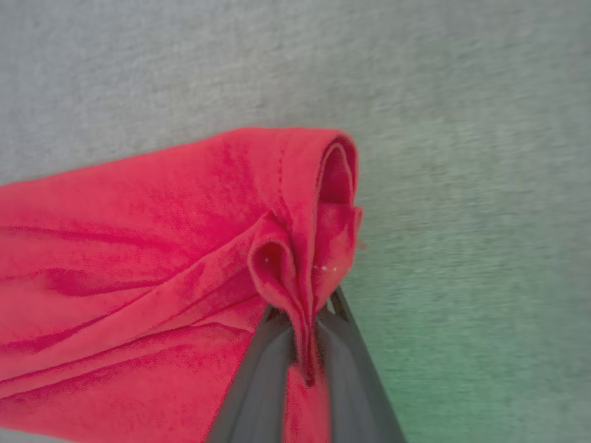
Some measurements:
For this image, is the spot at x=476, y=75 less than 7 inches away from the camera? Yep.
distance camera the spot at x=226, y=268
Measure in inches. 4.1
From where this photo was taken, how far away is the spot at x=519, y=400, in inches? 3.7
